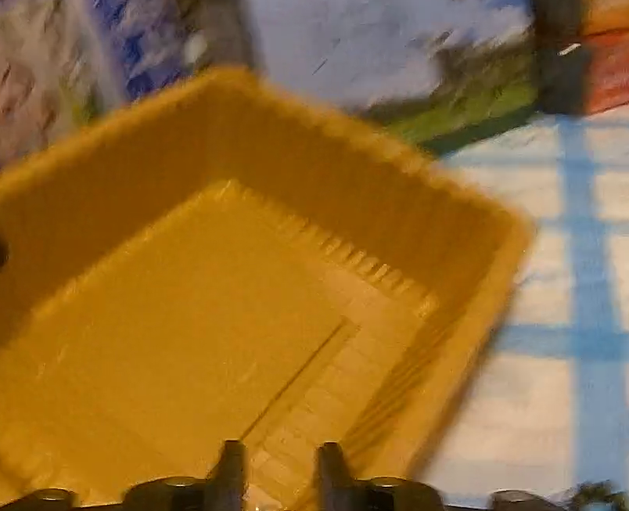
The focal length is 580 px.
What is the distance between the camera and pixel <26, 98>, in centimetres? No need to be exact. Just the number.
33
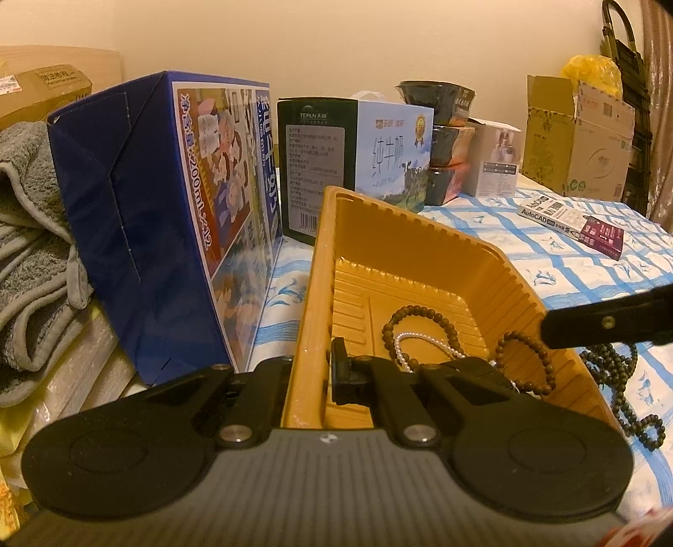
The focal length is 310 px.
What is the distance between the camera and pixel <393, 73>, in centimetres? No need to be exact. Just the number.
105
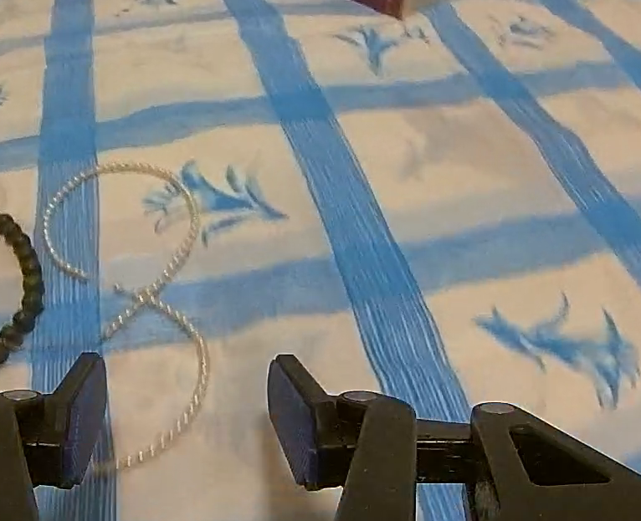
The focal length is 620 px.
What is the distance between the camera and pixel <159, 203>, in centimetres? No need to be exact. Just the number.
26
